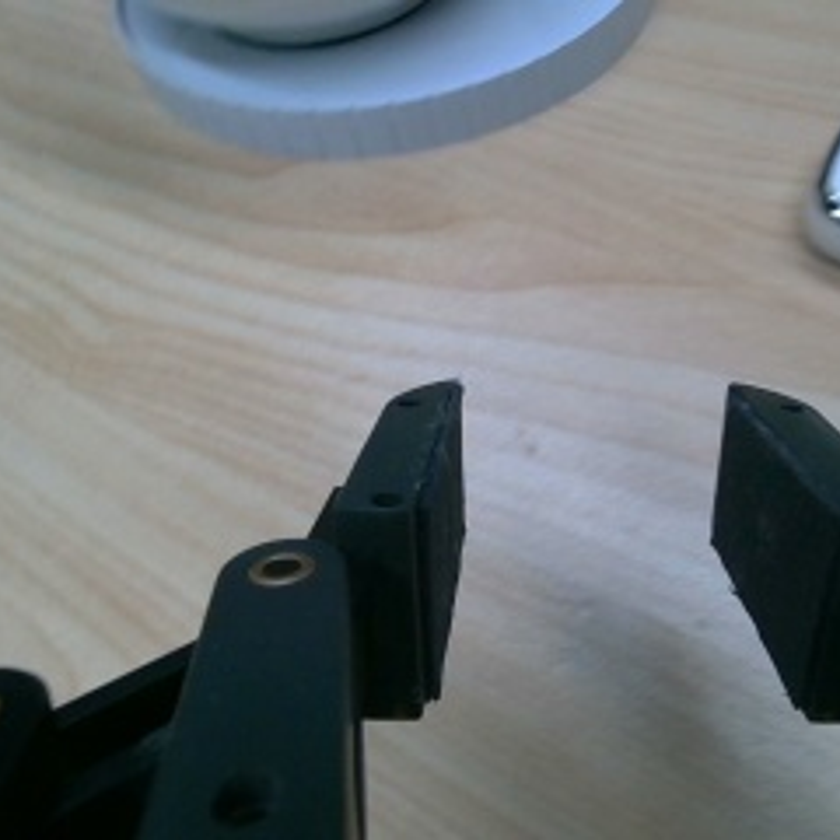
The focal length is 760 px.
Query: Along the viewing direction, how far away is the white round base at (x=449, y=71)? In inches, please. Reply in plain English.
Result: Approximately 7.7 inches.
